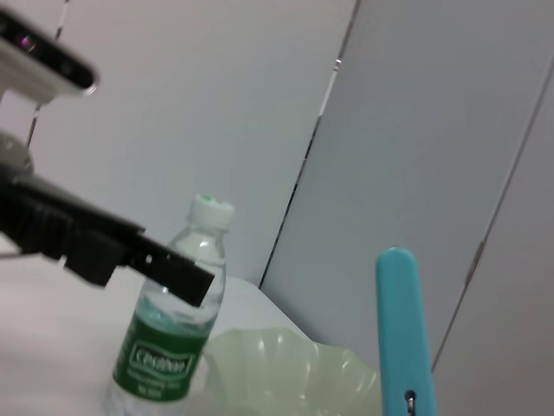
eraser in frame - no
